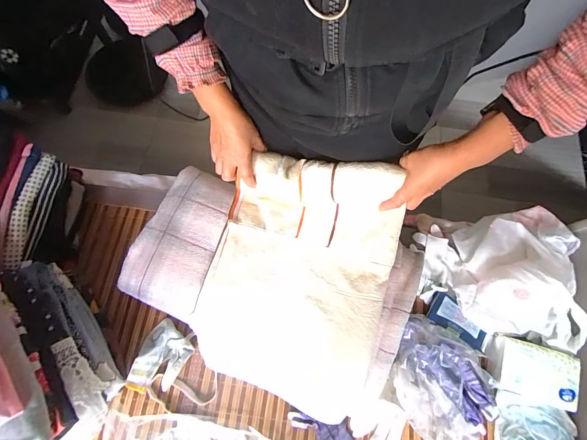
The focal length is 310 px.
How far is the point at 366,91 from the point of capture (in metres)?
0.288

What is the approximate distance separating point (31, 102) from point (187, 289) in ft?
3.897

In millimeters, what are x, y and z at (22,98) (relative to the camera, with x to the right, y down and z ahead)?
(-1032, -461, 1166)

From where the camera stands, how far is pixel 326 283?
22.04 inches

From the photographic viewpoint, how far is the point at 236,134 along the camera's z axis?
0.490 meters

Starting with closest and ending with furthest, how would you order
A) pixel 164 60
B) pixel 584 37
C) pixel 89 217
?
pixel 584 37, pixel 164 60, pixel 89 217

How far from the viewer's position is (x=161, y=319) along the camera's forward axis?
639 mm

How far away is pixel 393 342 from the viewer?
1.788ft

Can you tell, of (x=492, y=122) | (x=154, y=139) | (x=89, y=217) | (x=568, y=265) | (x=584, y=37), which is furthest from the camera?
(x=154, y=139)

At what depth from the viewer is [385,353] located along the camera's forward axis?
0.538 meters

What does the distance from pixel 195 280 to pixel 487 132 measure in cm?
51.4

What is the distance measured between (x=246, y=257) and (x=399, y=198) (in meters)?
0.294

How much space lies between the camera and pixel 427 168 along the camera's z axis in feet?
1.381

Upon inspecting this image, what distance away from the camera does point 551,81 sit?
0.304 m

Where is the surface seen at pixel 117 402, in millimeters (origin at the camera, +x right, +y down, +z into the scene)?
(-340, 354, 593)

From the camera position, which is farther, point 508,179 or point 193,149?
point 193,149

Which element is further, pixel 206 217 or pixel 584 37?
pixel 206 217

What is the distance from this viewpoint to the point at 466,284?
63.2 centimetres

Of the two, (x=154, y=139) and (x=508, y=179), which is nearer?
(x=508, y=179)

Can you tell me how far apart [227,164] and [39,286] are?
0.392 metres

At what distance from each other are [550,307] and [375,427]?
1.314 feet

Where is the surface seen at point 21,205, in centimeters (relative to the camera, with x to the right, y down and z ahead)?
(-50.3, -2.7, 56.6)

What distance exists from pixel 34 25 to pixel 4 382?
1.295 meters
